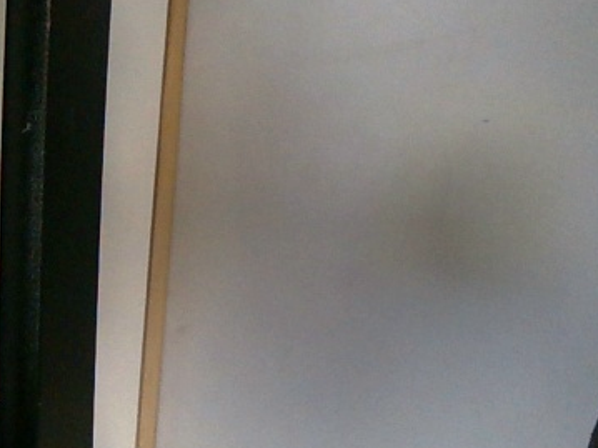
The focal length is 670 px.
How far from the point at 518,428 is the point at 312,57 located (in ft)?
0.477

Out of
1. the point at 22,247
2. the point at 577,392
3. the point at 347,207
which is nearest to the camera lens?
the point at 22,247

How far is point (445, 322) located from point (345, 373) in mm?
40

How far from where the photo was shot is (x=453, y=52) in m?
0.228

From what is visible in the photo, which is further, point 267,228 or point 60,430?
point 267,228

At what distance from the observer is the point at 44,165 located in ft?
0.268

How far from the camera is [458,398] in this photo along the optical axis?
8.82 inches

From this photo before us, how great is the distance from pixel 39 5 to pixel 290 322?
0.177 metres

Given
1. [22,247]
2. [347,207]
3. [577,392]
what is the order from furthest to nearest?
[347,207] > [577,392] > [22,247]

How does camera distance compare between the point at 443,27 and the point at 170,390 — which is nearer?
the point at 443,27

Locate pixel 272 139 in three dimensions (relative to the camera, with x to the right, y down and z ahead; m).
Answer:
(-0.010, -0.031, 0.250)

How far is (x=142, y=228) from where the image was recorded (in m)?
0.244

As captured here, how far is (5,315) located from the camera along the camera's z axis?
0.081 m

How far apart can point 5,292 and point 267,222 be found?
0.170m

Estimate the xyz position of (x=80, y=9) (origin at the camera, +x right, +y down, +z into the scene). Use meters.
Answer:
(-0.029, -0.028, 0.089)

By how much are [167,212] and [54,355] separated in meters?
0.178

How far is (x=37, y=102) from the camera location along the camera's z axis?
0.082 meters

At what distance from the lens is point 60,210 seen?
0.085 metres

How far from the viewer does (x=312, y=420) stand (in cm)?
24.1

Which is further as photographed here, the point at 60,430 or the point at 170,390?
the point at 170,390

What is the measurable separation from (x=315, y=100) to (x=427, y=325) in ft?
0.290

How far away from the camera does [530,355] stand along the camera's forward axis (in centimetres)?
21.7

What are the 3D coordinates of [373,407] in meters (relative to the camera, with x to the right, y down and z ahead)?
(0.027, 0.065, 0.234)
